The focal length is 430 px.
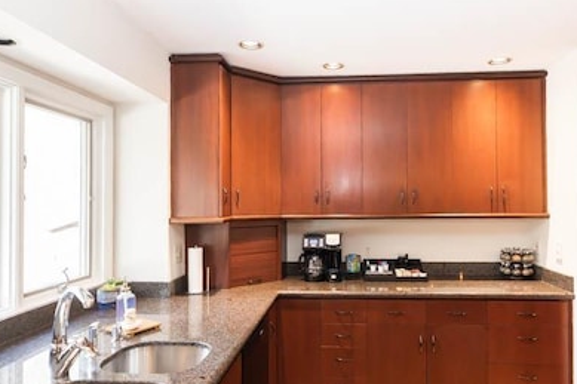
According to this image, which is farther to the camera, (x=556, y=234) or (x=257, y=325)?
(x=556, y=234)

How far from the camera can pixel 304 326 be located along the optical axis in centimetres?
280

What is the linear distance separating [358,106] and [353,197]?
2.20 ft

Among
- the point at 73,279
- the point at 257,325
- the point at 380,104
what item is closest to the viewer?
the point at 257,325

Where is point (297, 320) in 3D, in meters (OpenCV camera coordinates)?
(0.07, 0.85, 2.82)

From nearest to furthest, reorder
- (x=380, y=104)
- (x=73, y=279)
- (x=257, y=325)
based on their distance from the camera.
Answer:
(x=257, y=325)
(x=73, y=279)
(x=380, y=104)

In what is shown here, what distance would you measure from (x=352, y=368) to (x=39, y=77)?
2341 mm

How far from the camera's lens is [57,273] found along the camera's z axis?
2474 millimetres

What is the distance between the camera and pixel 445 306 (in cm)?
262

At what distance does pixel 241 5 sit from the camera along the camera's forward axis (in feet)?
6.96

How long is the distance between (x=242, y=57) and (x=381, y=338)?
2.01m

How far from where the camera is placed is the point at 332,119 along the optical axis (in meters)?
3.17

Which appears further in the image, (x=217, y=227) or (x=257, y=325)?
(x=217, y=227)

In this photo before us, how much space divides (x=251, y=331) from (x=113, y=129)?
1.61 metres

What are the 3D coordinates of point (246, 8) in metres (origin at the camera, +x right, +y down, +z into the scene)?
(-0.18, -0.87, 2.15)

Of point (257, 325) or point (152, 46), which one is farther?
point (152, 46)

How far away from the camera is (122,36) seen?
2285 mm

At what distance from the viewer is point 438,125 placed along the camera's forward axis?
9.84ft

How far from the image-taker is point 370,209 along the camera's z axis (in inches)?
121

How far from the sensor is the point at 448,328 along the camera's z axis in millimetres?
2606

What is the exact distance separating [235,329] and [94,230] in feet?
4.10

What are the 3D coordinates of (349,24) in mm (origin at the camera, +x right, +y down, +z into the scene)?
(329, -871, 2272)

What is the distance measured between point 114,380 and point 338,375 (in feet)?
5.36
